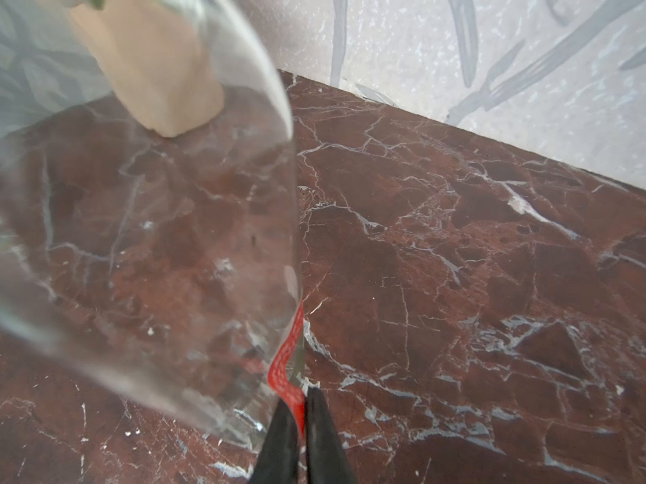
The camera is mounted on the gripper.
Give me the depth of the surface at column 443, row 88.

40 centimeters

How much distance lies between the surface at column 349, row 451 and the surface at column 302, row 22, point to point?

55 centimeters

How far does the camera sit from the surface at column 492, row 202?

31 centimeters

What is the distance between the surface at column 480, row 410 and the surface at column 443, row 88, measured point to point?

37 centimeters

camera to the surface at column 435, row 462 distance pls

17 centimeters

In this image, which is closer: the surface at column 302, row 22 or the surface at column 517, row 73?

The surface at column 517, row 73

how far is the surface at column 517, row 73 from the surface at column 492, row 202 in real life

16 centimeters

